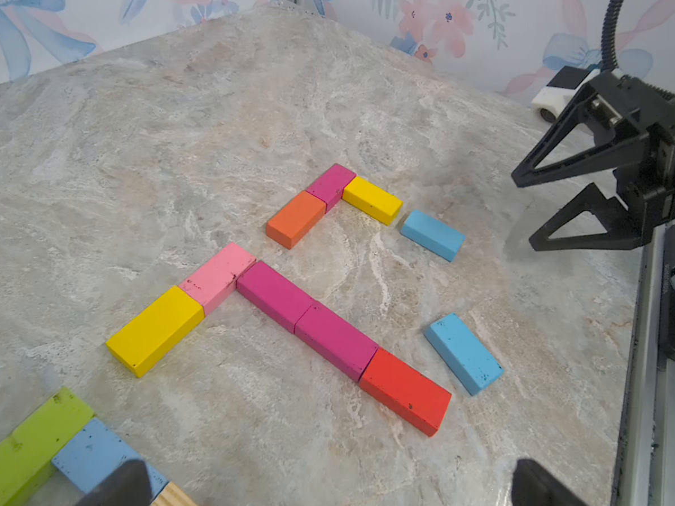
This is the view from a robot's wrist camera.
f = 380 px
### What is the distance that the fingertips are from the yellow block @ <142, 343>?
21.1 cm

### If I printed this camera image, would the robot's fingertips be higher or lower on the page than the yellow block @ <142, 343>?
lower

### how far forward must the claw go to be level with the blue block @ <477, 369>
15.8 cm

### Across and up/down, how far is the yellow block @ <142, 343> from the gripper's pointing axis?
left 13.0 cm / down 7.9 cm

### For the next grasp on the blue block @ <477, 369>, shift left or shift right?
right

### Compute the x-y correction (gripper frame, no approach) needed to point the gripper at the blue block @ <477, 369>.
right 11.0 cm / down 11.2 cm

